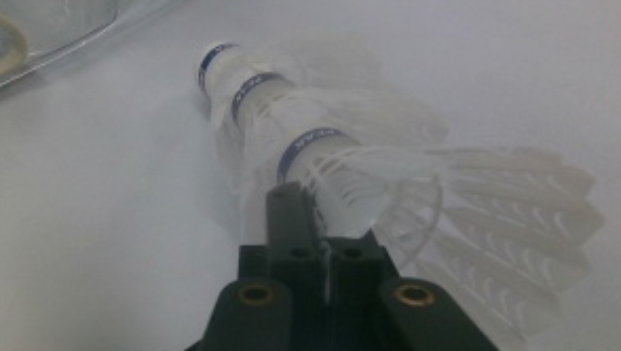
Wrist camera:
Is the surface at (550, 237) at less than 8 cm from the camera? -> No.
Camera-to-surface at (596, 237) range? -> ~13.9 cm.
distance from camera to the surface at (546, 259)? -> ~12.4 cm.
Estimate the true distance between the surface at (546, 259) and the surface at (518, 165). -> ~2.9 cm.
